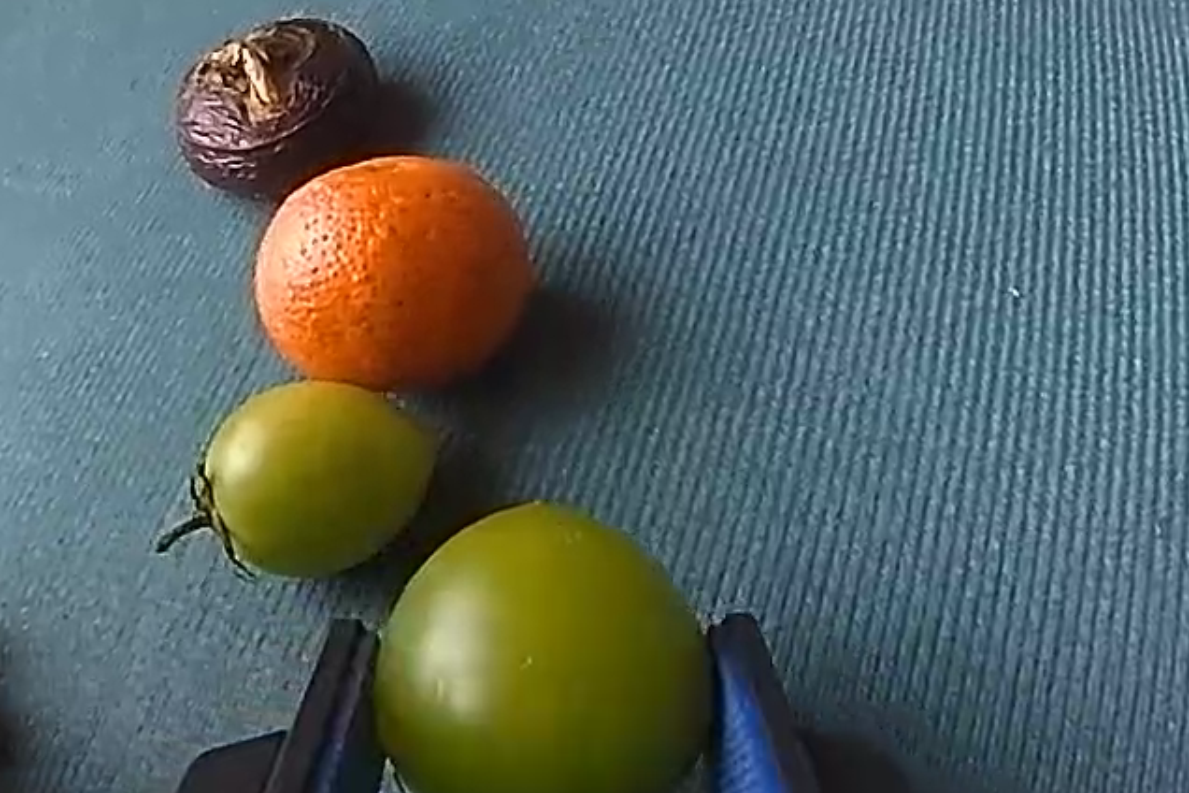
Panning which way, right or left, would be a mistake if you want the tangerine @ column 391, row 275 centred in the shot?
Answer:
right
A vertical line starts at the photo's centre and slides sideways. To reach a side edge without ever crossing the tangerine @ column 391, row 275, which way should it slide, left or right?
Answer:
right
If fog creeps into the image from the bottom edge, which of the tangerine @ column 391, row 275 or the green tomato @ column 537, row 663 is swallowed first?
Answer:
the green tomato
